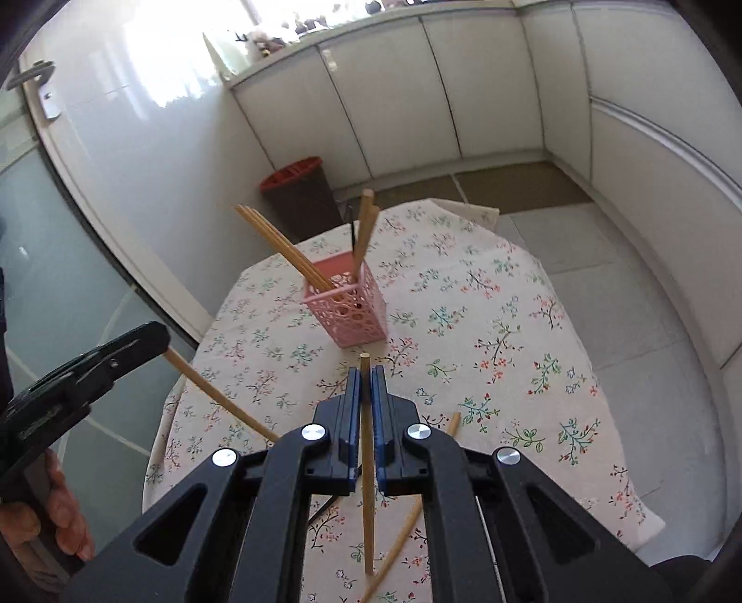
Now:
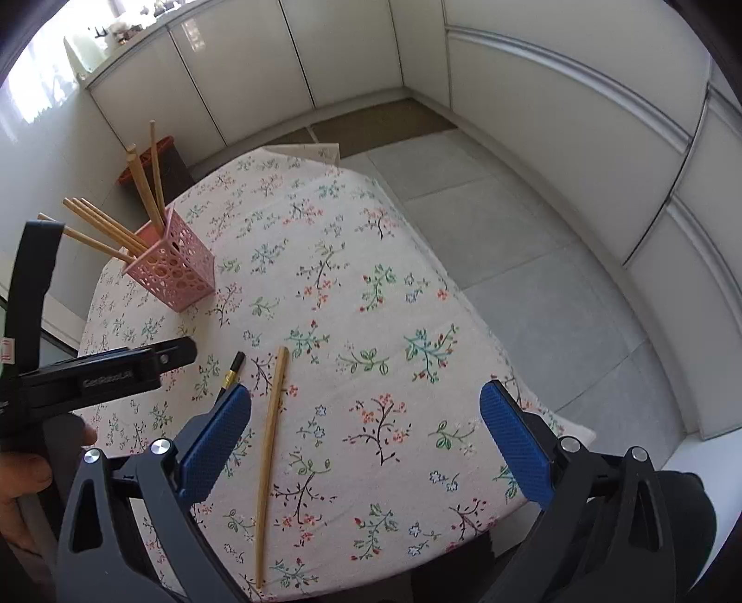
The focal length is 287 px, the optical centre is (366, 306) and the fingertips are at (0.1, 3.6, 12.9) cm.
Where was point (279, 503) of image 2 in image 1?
[416, 544]
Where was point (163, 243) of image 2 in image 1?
[356, 289]
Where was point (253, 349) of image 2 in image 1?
[425, 407]
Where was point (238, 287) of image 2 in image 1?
[413, 343]
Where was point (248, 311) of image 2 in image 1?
[424, 369]
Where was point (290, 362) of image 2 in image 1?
[460, 427]
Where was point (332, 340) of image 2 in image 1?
[501, 414]
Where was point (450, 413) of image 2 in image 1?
[579, 491]
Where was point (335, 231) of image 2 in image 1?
[512, 312]
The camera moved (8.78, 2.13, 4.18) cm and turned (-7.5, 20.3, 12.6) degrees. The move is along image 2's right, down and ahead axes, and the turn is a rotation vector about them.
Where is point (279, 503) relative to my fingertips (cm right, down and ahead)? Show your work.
Match in image 1: (416, 544)
Lens distortion: too large to triangulate
Estimated depth ≈ 19.1 cm
Right of the camera ≈ -7.2 cm
Down from the camera ≈ 16.5 cm
From the fingertips = (right, down, depth) − fingertips = (-7.2, 16.5, 19.1) − (0.1, 3.6, 12.9) = (-7.3, 12.9, 6.2) cm
Between the fingers? no
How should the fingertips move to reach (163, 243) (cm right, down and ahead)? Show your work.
Match in image 1: (356, 289)
Lens distortion: too large to triangulate
Estimated depth ≈ 23.6 cm
Right of the camera ≈ -20.8 cm
Down from the camera ≈ -6.5 cm
From the fingertips = (right, down, depth) − fingertips = (-20.8, -6.5, 23.6) − (0.1, 3.6, 12.9) = (-20.9, -10.1, 10.7) cm
Between the fingers? no
